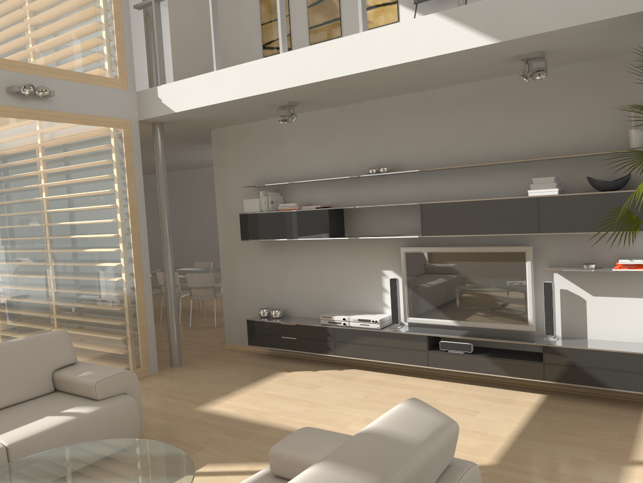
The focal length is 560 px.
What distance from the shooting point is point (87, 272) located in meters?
5.37

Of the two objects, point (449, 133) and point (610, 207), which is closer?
point (610, 207)

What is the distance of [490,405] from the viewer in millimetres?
4483

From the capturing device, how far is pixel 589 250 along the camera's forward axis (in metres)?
4.53

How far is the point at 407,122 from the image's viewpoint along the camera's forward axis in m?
5.34

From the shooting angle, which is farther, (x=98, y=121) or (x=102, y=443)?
(x=98, y=121)

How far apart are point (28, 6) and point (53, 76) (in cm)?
61

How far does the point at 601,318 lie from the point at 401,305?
1796 mm

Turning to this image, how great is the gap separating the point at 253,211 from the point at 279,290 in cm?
96

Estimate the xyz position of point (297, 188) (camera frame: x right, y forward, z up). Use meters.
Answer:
(-0.26, 6.14, 0.58)

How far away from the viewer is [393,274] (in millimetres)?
5561

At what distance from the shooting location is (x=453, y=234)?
4.86 m

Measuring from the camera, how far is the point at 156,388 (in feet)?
18.0

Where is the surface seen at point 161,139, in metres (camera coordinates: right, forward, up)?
(-1.74, 6.05, 1.10)

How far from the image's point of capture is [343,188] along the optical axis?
581 centimetres

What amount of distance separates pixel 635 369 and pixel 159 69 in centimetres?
508

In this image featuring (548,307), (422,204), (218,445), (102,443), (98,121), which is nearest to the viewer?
(102,443)

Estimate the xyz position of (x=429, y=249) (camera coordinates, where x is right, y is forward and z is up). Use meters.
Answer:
(1.01, 5.22, -0.07)

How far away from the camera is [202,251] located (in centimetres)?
1250

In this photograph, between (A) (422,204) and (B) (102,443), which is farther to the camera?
(A) (422,204)

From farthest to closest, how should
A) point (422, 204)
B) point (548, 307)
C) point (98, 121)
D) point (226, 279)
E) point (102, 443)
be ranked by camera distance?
point (226, 279), point (98, 121), point (422, 204), point (548, 307), point (102, 443)

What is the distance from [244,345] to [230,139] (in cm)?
249

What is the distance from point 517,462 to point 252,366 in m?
3.23
